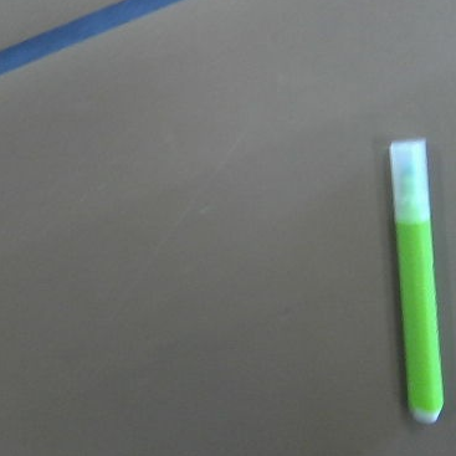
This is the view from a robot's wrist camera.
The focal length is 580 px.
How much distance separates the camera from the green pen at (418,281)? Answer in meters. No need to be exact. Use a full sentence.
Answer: From where the picture was taken, the green pen at (418,281) is about 0.26 m away.
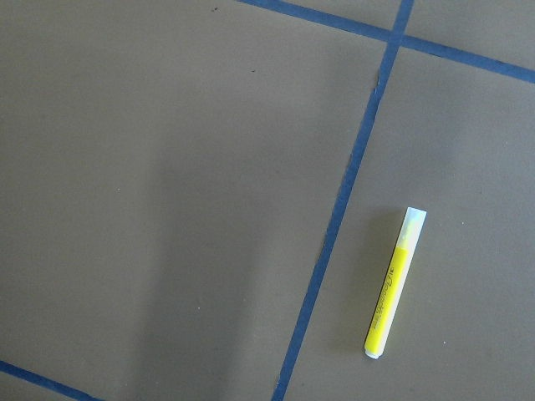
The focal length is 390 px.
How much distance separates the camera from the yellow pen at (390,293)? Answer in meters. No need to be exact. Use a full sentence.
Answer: From where the picture was taken, the yellow pen at (390,293) is about 0.33 m away.
